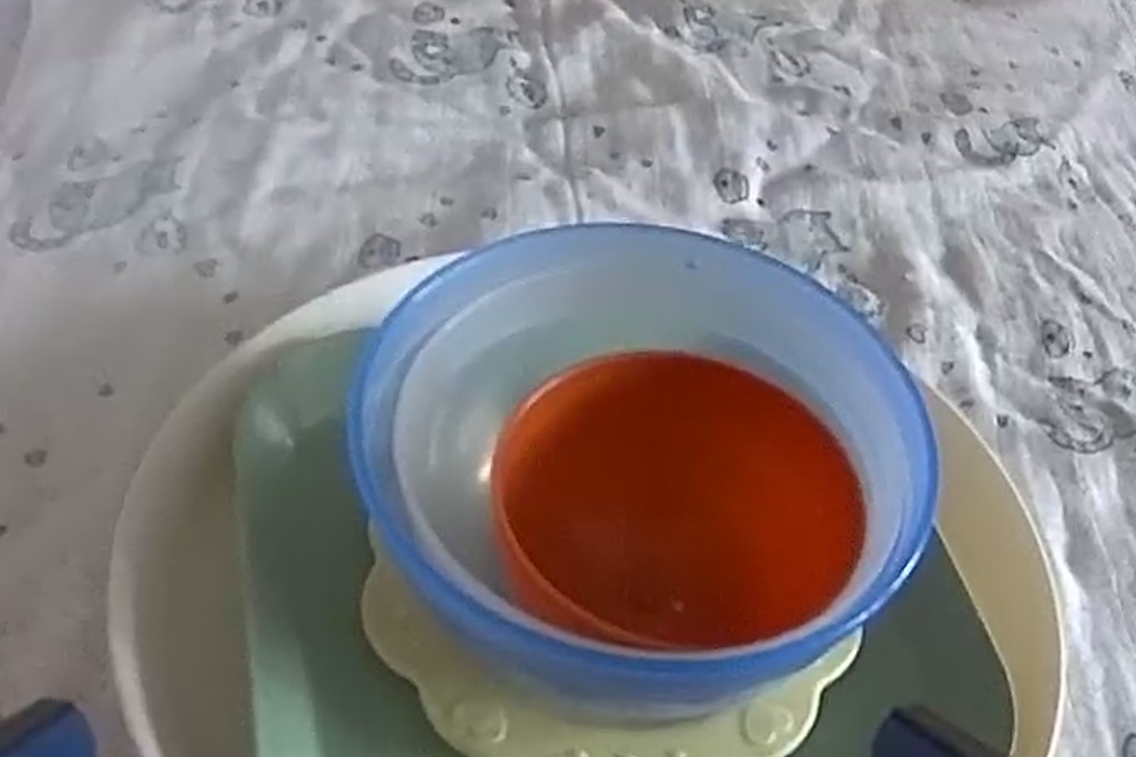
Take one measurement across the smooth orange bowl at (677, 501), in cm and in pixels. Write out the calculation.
Physical size ≈ 6.6 cm
Edge pixels: (492, 501), (863, 501)
Size in the image = 863 − 492 = 371 px
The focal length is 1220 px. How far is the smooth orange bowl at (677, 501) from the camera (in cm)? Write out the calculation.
Depth = focal length × physical size ÷ size in the image = 1220 × 6.6 ÷ 371 = 21.7 cm
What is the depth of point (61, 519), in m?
0.258
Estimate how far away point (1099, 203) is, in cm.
36.9
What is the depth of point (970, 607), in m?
0.226
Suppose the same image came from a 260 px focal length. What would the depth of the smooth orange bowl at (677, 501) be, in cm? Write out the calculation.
Depth = focal length × physical size ÷ size in the image = 260 × 6.6 ÷ 371 = 4.6 cm
